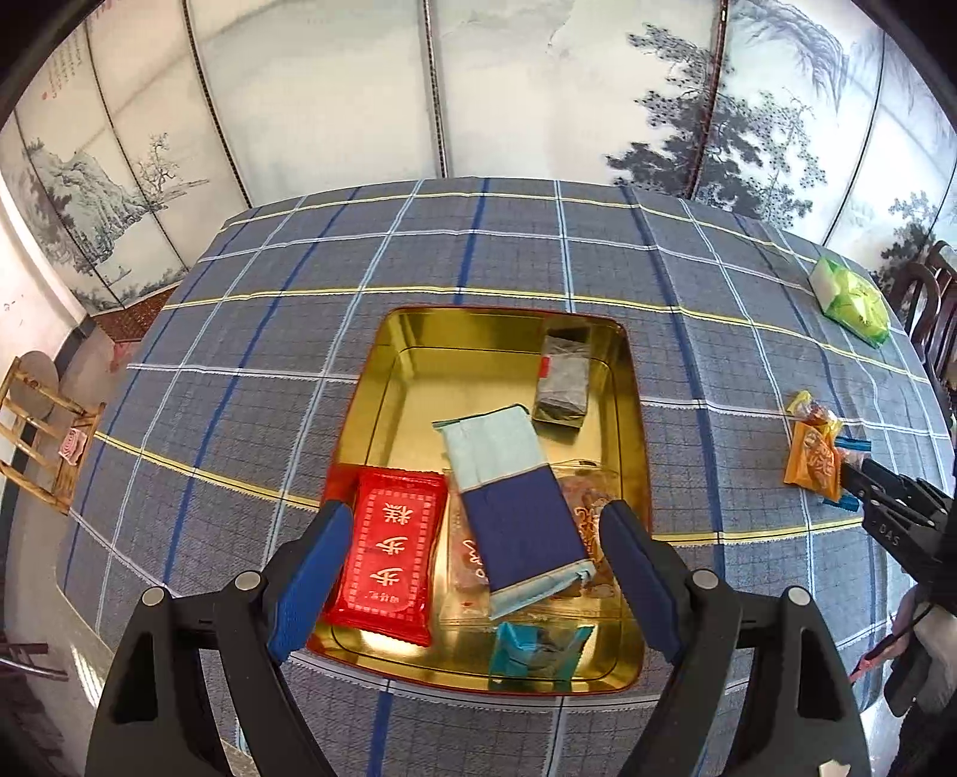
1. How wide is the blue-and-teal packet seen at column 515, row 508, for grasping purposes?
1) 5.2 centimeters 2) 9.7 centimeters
1
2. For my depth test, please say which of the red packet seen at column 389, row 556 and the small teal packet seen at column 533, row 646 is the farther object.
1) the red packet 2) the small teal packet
1
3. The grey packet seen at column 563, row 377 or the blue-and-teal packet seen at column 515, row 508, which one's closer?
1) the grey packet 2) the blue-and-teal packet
2
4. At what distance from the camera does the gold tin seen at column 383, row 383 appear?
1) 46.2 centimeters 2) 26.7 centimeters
2
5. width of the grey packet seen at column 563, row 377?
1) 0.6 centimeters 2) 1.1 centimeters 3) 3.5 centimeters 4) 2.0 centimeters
3
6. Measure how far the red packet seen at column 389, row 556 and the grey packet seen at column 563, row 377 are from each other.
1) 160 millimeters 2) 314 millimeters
1
